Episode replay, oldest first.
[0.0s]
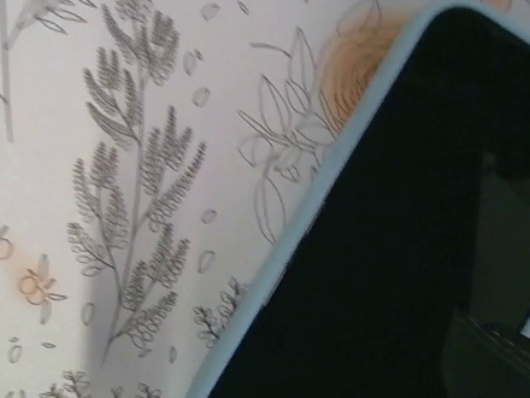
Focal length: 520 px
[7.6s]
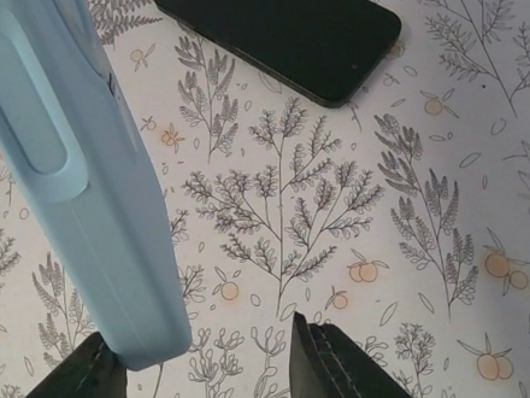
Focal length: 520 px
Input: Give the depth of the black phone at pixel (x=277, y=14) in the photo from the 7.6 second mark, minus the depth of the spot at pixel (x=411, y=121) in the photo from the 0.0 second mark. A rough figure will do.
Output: 16 cm
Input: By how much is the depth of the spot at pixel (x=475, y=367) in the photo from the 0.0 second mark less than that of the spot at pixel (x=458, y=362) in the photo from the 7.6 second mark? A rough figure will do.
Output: 16 cm
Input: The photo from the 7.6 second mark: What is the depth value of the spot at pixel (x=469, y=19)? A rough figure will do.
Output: 31 cm
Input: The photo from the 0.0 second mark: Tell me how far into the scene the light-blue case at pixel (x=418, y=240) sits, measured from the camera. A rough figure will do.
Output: 16 cm
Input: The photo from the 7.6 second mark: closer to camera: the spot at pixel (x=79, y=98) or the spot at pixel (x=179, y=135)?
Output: the spot at pixel (x=79, y=98)
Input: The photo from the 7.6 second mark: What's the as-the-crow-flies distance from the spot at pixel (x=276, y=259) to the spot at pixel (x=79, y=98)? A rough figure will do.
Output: 21 cm
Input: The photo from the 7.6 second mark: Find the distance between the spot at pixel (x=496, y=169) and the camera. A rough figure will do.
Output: 28 cm
